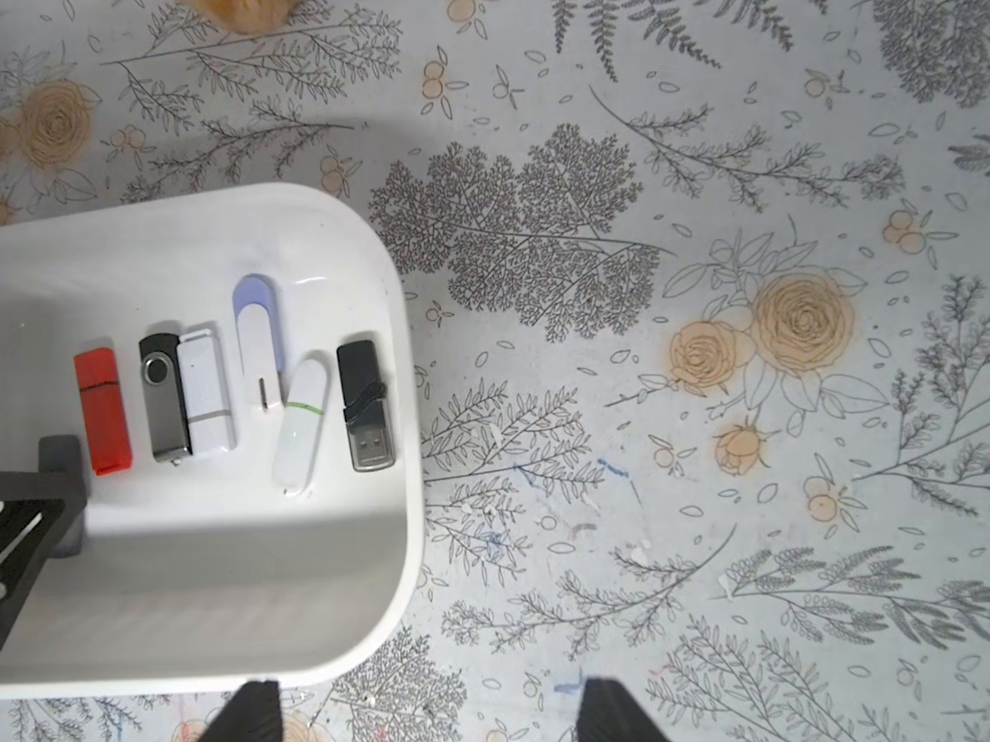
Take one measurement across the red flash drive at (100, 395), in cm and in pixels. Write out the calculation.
Physical span ~ 5.6 cm
Opposite edges: (92, 350), (114, 471)
Apparent span = sqrt((114 - 92)**2 + (471 - 350)**2) = 123 px
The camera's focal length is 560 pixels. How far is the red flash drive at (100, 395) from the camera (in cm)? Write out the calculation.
Depth = focal length * physical span / apparent span = 560 * 5.6 / 123 = 25.5 cm
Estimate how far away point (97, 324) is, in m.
0.278
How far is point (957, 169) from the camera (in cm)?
22.8
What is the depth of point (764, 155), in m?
0.239
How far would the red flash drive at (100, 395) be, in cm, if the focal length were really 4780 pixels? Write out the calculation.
Depth = focal length * physical span / apparent span = 4780 * 5.6 / 123 = 217.6 cm
